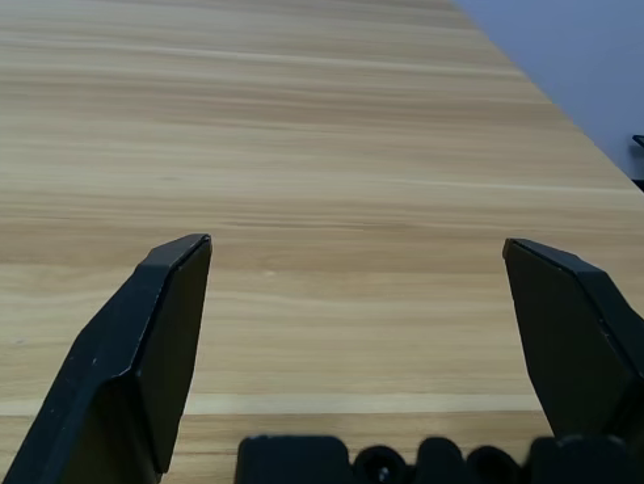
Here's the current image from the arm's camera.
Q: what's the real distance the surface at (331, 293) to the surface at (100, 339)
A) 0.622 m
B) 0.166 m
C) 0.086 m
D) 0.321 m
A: B) 0.166 m
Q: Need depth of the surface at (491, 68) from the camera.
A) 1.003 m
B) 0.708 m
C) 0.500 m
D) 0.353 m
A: C) 0.500 m
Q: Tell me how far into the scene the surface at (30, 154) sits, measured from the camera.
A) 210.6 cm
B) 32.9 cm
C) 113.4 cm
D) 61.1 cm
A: B) 32.9 cm
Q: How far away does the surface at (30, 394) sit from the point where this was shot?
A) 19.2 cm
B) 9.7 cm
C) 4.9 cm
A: A) 19.2 cm
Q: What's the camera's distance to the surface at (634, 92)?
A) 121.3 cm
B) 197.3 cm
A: A) 121.3 cm
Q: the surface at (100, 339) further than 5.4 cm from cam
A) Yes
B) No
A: A) Yes
